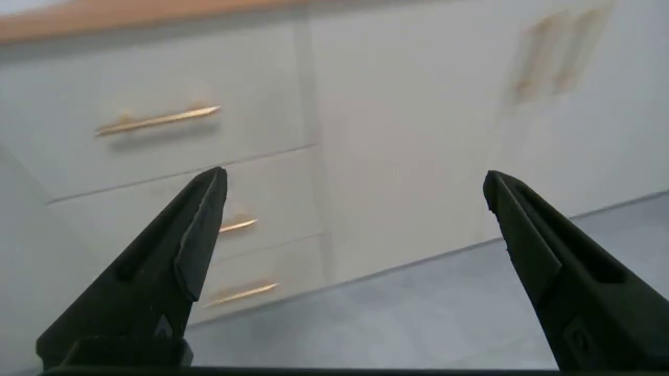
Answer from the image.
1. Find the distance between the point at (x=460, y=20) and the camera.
50.9 cm
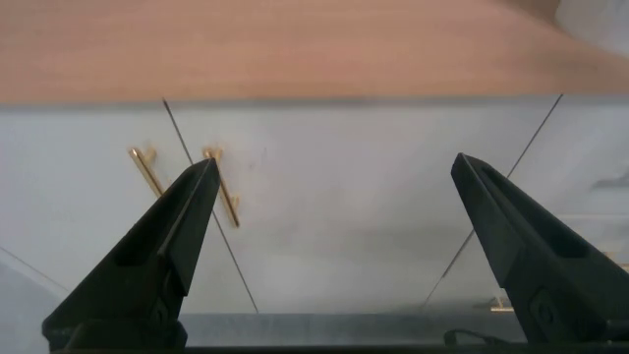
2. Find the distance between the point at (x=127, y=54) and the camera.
31.6 cm
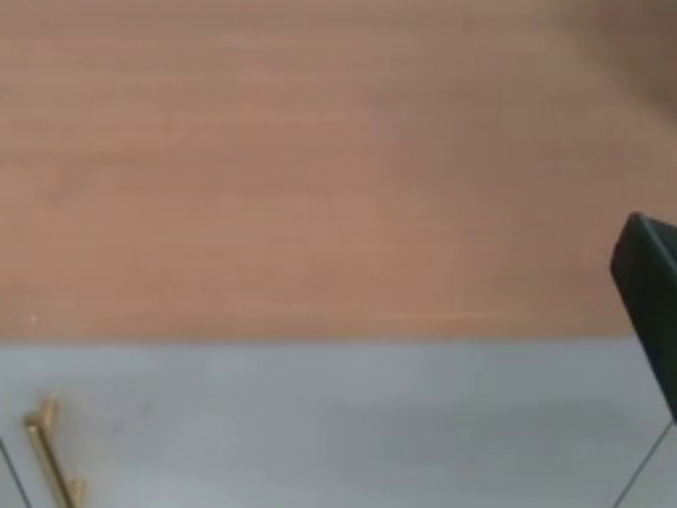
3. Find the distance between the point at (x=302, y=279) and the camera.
42.6 cm
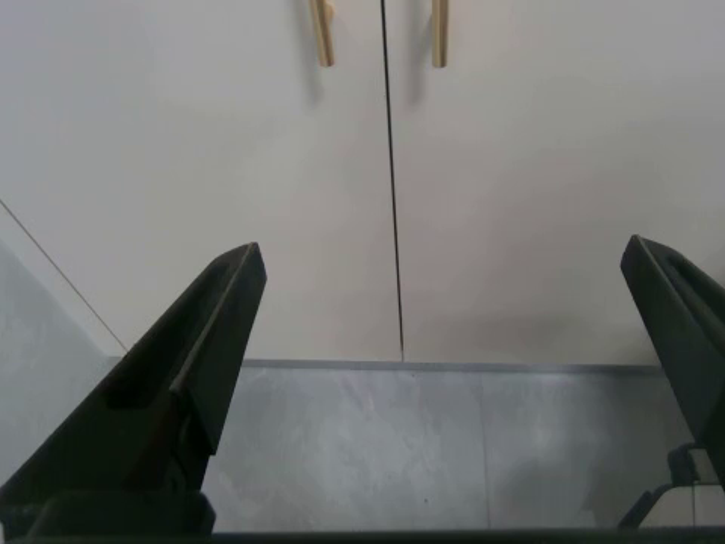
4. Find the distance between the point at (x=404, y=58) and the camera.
37.8 cm
